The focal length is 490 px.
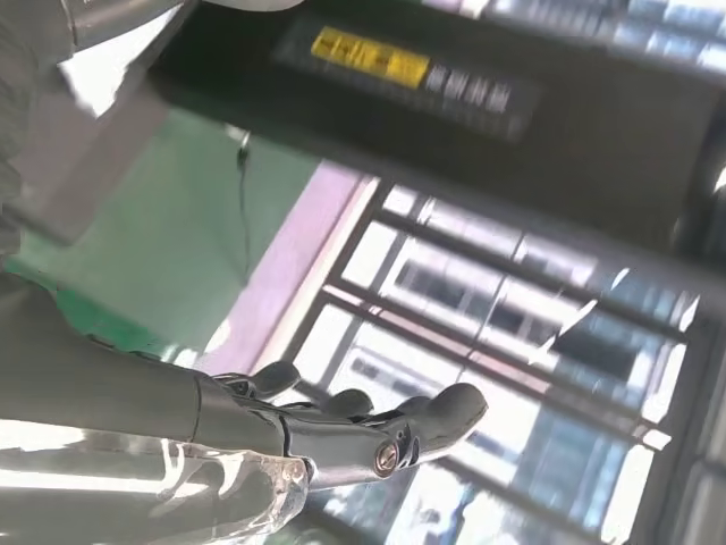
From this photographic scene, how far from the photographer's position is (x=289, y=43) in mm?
368

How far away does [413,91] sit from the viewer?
336mm

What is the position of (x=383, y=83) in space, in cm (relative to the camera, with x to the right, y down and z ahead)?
(1.5, -13.2, 34.2)

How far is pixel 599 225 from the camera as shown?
0.289m

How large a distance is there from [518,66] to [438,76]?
0.054m

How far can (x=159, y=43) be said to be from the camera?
38.2 centimetres

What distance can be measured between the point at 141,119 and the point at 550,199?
0.322 meters

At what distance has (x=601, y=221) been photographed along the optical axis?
289mm

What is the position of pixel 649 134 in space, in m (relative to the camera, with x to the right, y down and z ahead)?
(0.175, -0.084, 0.301)

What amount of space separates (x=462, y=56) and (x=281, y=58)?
0.433ft

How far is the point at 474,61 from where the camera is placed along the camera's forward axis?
1.102 ft

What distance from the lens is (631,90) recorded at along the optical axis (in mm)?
311

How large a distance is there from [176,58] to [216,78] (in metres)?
0.044

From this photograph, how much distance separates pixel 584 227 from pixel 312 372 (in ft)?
10.215

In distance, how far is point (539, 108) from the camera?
1.040 feet

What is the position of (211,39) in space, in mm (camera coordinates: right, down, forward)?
(-119, -183, 382)

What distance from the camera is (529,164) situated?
0.306 m
